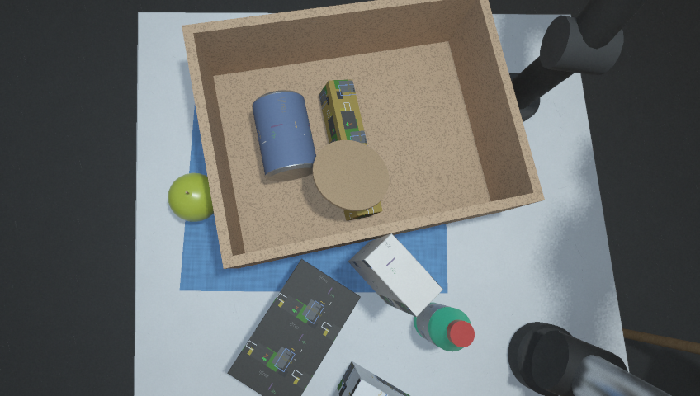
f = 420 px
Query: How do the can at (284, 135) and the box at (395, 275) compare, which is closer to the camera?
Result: The box
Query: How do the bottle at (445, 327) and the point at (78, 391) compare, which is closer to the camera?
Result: The bottle at (445, 327)
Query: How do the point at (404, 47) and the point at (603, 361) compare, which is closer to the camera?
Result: The point at (603, 361)
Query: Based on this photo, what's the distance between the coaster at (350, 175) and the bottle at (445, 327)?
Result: 22.4 cm
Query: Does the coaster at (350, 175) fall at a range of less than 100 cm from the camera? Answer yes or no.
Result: Yes
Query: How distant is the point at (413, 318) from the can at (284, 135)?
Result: 31.7 cm
